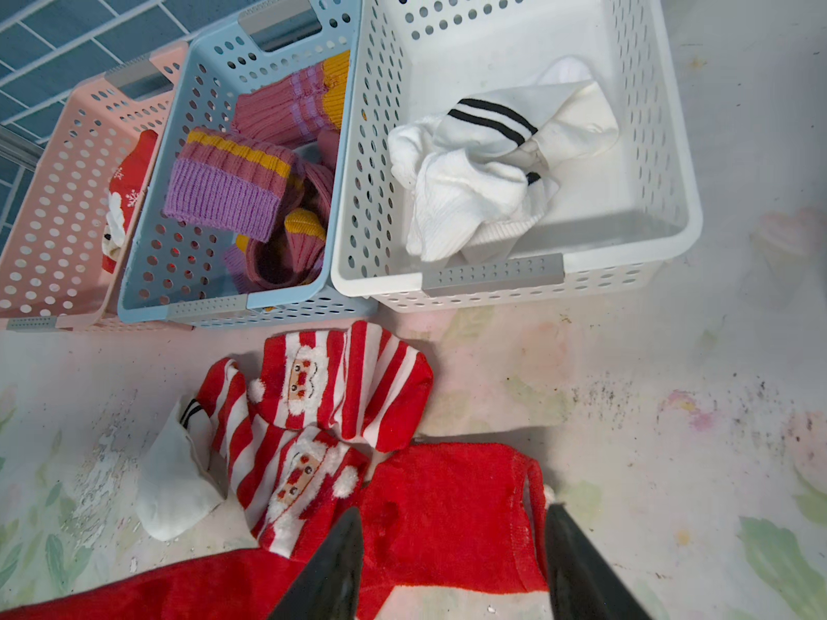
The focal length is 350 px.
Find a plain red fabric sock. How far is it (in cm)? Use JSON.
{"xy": [451, 530], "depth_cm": 23.6}
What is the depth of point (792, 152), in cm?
24.2
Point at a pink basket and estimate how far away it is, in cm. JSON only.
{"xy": [51, 289], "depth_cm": 41.1}
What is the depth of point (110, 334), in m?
0.428
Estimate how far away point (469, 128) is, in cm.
28.0
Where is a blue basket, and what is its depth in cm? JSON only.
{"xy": [179, 285], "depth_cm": 33.8}
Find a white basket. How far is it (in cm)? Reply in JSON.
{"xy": [444, 50], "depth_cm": 36.4}
